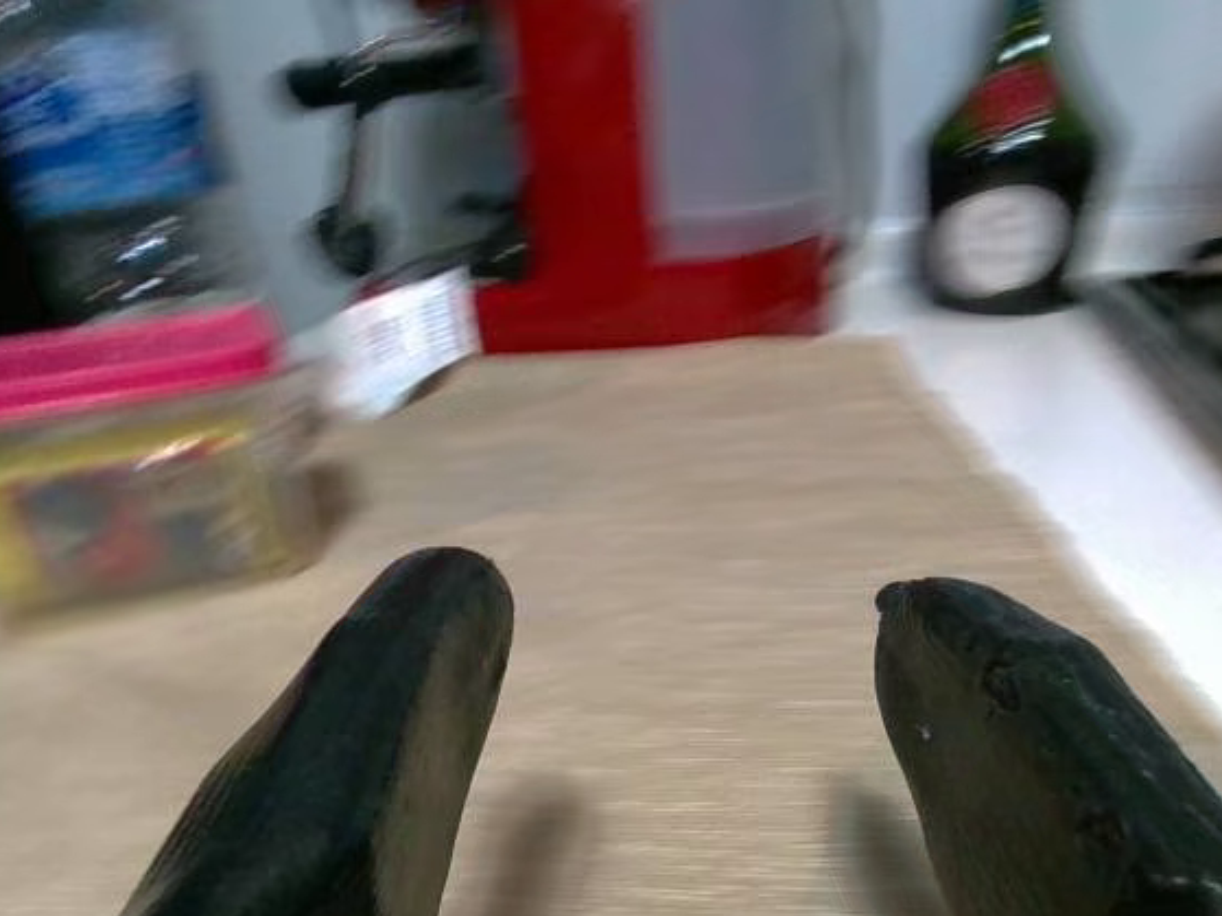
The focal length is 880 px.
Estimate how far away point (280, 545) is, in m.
0.249
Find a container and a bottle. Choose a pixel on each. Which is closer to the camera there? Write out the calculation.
Container: pixel (110, 460), depth ~ 22.4 cm
Bottle: pixel (1015, 154), depth ~ 45.5 cm
Depths: 22.4 < 45.5
Closer to the camera: container
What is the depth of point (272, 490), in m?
0.242
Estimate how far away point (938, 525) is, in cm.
24.7
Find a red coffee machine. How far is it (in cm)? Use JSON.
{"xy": [670, 217], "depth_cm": 41.6}
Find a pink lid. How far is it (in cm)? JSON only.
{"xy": [130, 361], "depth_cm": 22.4}
